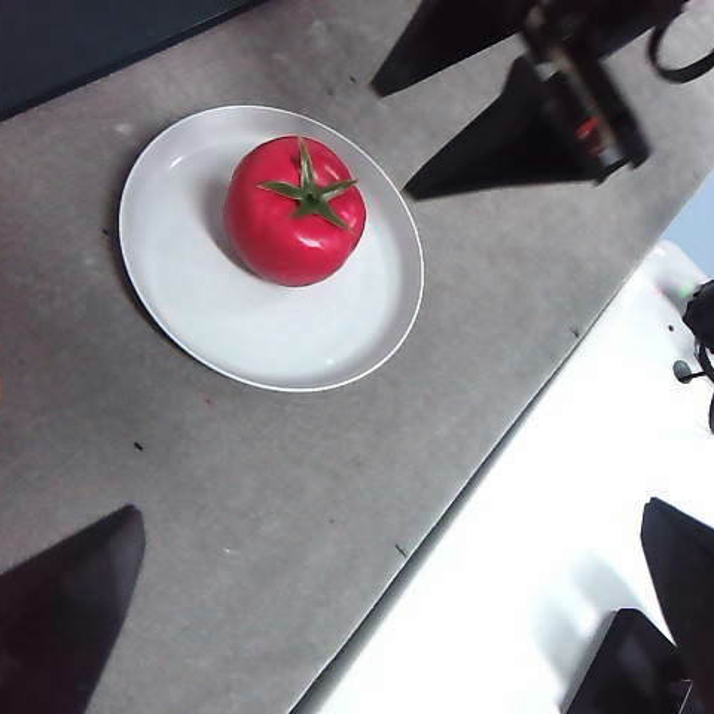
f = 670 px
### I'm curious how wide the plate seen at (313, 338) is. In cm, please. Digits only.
18.8

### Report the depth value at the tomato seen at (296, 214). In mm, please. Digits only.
368

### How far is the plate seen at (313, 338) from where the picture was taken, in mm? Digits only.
414

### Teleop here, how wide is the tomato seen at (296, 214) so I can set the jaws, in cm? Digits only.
7.8

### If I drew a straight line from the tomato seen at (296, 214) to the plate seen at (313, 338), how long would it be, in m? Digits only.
0.080

